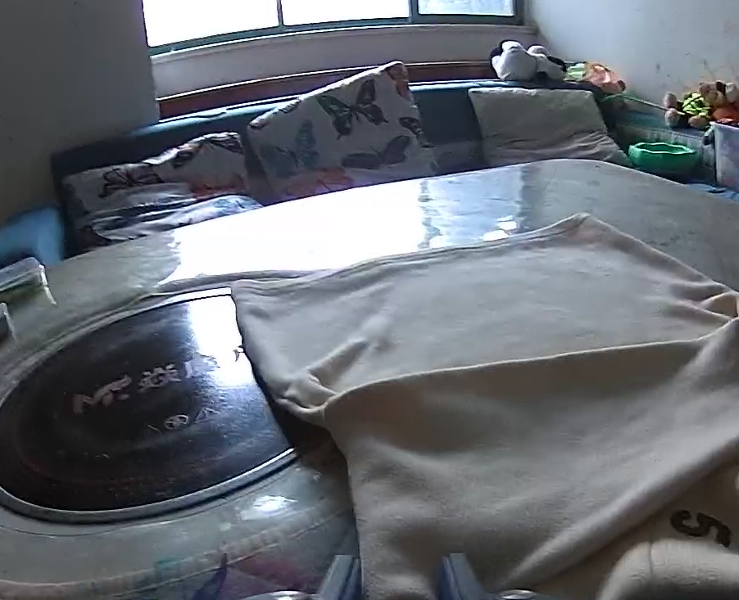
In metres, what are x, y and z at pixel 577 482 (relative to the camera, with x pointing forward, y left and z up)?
(0.186, -0.069, -0.059)

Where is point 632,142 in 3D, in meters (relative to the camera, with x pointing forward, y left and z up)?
(2.480, -1.144, 0.750)

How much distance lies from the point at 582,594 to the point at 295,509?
0.111 m

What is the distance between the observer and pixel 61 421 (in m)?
0.301

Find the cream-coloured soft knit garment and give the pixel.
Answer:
(562, 413)

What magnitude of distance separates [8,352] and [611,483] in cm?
41.3

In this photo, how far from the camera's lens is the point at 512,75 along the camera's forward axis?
8.301 ft

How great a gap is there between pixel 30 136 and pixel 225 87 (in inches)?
33.30

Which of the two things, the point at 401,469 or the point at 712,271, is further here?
the point at 712,271

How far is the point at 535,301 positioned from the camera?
35.5 cm

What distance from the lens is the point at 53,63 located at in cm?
185.2

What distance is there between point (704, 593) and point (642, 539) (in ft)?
0.095

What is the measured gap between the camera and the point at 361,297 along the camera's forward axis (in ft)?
1.282

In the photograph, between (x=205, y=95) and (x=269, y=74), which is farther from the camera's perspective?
(x=269, y=74)

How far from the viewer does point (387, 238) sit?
0.524 metres

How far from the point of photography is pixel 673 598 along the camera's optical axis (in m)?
0.134

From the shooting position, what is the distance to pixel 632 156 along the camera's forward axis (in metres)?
2.217

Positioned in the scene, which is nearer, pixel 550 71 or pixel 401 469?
pixel 401 469
